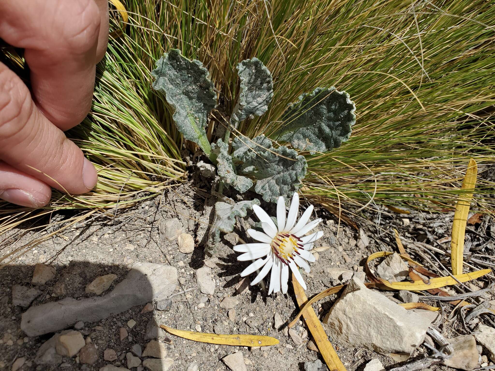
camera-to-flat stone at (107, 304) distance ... 15.2 cm
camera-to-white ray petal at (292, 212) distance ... 15.5 cm
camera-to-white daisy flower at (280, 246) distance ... 15.5 cm
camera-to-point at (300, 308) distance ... 16.9 cm
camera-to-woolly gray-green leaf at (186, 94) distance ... 16.8 cm
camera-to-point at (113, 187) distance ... 17.9 cm
